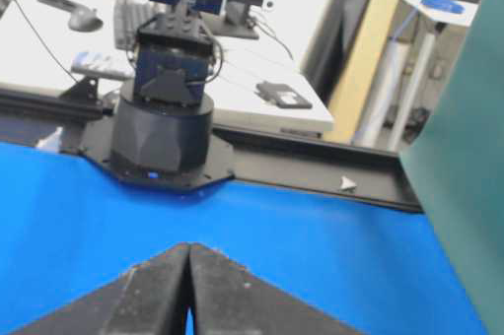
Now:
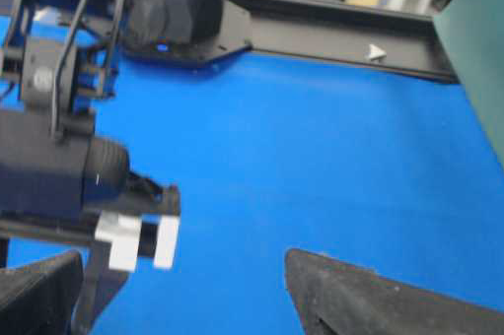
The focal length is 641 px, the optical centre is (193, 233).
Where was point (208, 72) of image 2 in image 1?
[194, 198]
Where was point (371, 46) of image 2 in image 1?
[343, 178]
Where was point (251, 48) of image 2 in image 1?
[233, 177]
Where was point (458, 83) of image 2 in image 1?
[423, 213]
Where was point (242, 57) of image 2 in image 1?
[225, 185]
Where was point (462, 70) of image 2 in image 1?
[426, 202]
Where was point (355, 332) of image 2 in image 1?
on the gripper
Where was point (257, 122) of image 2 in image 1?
[238, 244]
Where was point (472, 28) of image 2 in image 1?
[434, 165]
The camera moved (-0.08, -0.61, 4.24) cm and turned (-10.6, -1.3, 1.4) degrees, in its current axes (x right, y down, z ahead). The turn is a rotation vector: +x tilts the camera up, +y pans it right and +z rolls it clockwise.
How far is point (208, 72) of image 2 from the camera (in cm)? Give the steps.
Same point in image 1: (194, 198)
Lens distortion: small
Corrected for the turn = (194, 198) rotated by (10.6, 1.3, -1.4) degrees = (206, 76)
Disparity in y = 76 - 72 = 4 px, too small to triangulate
Depth by eye: about 71.0 cm
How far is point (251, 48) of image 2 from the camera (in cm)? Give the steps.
Same point in image 1: (233, 177)
Lens distortion: small
Corrected for the turn = (233, 177) rotated by (10.6, 1.3, -1.4) degrees = (246, 53)
Disparity in x = 246 - 251 = -5 px, too small to triangulate
Depth by eye: about 74.3 cm
